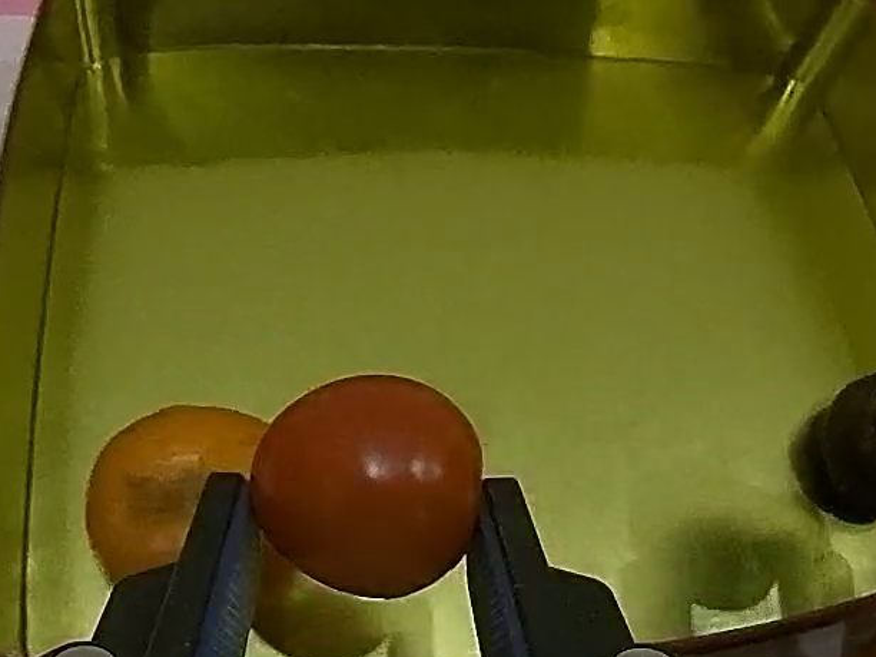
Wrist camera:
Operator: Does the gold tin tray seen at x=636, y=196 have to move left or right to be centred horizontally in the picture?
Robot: Left.
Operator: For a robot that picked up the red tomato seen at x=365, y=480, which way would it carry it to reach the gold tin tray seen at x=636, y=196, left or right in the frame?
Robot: Right.
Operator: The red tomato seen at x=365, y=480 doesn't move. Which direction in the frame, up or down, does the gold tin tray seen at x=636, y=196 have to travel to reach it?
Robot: Down.
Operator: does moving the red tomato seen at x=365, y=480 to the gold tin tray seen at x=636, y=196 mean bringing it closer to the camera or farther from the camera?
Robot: Farther.
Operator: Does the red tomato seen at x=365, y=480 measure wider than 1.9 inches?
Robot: No.
